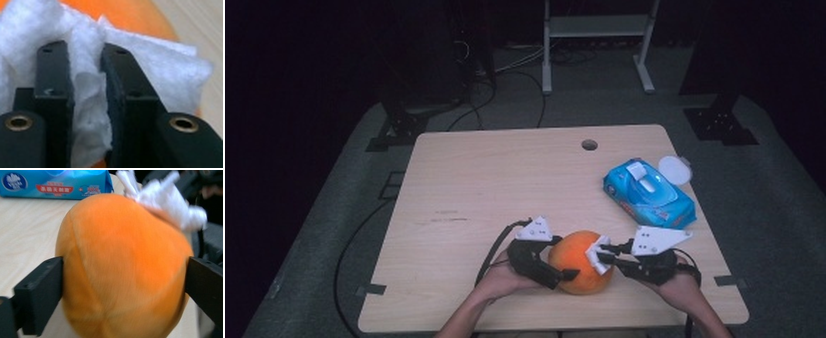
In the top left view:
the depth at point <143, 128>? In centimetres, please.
~7.7 centimetres.
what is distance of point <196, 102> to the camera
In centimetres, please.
~11.0 centimetres.
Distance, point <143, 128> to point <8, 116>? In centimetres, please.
~3.0 centimetres.
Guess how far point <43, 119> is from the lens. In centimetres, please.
~7.2 centimetres.
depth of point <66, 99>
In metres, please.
~0.071 metres.
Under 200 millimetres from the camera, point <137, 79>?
Yes.
